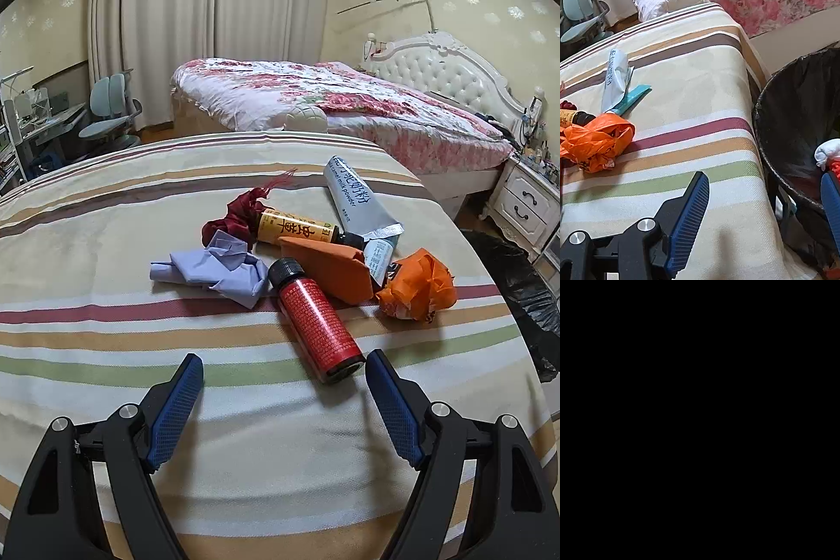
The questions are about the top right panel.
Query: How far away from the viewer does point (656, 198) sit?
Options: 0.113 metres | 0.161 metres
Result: 0.161 metres
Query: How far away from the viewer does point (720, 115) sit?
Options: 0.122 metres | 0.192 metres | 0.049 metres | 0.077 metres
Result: 0.192 metres
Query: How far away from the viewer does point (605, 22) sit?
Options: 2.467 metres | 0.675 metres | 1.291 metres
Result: 2.467 metres
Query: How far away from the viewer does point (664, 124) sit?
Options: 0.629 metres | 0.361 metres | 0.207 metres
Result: 0.207 metres
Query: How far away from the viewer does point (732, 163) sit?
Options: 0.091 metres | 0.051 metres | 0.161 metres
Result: 0.161 metres
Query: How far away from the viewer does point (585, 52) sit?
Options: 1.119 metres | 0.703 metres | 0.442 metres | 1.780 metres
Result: 0.442 metres
